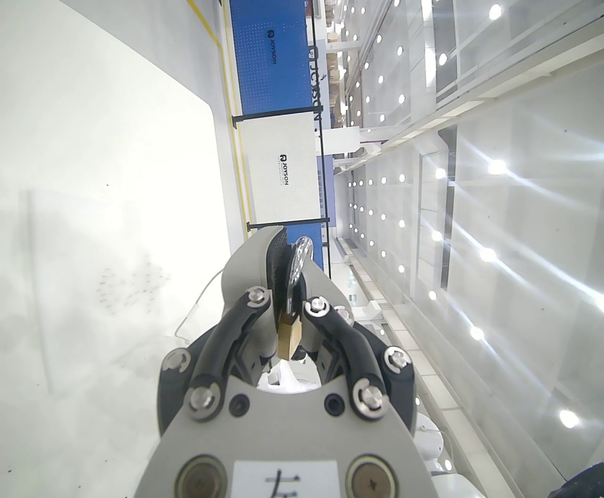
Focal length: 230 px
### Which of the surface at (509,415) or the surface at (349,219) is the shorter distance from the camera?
the surface at (509,415)

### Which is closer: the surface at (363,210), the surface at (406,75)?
the surface at (406,75)

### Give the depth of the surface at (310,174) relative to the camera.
roughly 303 cm

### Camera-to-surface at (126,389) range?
roughly 30 cm

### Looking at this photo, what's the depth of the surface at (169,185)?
roughly 41 cm

